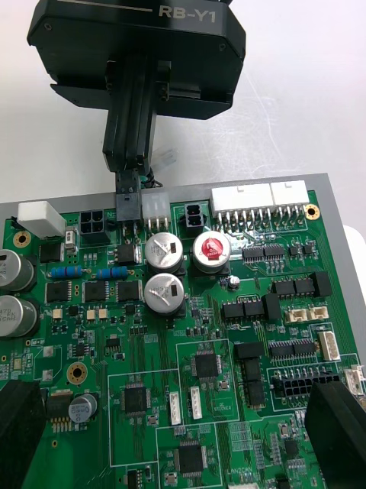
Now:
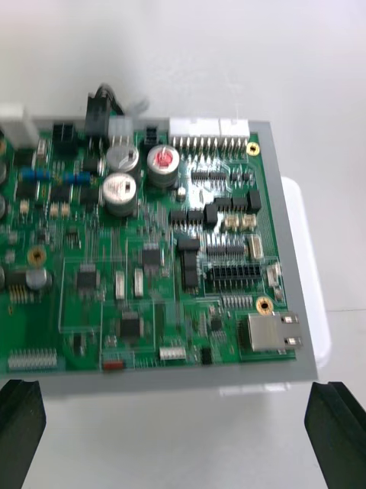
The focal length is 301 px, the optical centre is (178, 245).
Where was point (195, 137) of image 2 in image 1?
[244, 210]
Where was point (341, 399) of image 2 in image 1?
on the gripper
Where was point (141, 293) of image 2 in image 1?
[200, 415]
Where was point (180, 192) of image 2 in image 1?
[232, 281]
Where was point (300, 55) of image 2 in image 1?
[332, 52]
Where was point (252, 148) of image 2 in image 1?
[311, 211]
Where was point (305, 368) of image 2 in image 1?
out of view
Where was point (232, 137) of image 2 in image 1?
[287, 205]
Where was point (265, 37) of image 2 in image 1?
[291, 36]
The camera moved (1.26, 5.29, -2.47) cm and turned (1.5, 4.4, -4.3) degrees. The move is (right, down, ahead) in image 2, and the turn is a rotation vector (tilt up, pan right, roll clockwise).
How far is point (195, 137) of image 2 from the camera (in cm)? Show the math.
In image 1: (244, 210)
Lens distortion: small
Without the rotation = (244, 210) rotated by (-1.5, -4.4, 4.3) degrees = (222, 222)
Disparity in y = 222 − 137 = 85 px
Pixels from centre = 222 − 245 = -23 px
Depth = (focal length × move down − pixels from centre × move ahead) ÷ disparity = (301 × 5.29 − (-23) × (-2.47)) ÷ 85 = (1592.29 − 56.81) ÷ 85 = 1535.48 ÷ 85 = 18.1 cm
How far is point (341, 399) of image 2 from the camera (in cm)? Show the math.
In image 1: it moves with the camera, so can't triangulate
Depth ≈ 8.6 cm
